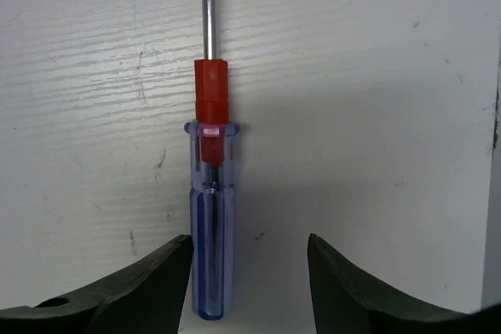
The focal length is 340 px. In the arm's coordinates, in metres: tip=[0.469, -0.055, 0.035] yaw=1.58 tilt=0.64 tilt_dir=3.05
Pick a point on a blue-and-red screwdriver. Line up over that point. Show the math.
Blue-and-red screwdriver: at (211, 235)
Spot straight below the gripper: (248, 230)
Error right in the image ≈ -0.016 m
Error up in the image ≈ 0.003 m
Image right, in the arm's axes = (cos(yaw), sin(yaw)) = (cos(1.58), sin(1.58)) = (-0.009, 1.000)
Image up, in the arm's axes = (-sin(yaw), cos(yaw)) = (-1.000, -0.009)
Move = error right * image right + error up * image up = -0.016 * (-0.009, 1.000) + 0.003 * (-1.000, -0.009) = (-0.003, -0.016) m
New position = tip + move = (0.469, -0.055) + (-0.003, -0.016) = (0.466, -0.071) m
Distance to move = sqrt((-0.003)^2 + (-0.016)^2) = 0.016 m
Already lined up (within 0.02 m)? 0.016 < 0.02, so yes
